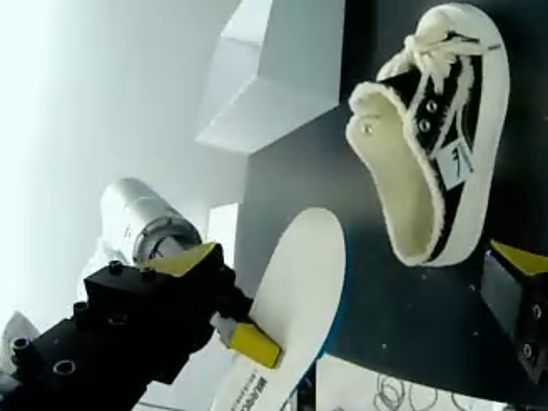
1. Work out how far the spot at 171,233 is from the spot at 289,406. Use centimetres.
177
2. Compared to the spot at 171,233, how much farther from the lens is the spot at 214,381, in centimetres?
122
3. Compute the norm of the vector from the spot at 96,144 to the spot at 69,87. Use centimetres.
31
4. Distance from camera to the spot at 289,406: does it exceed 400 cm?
No.
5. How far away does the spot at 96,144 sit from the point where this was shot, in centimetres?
150
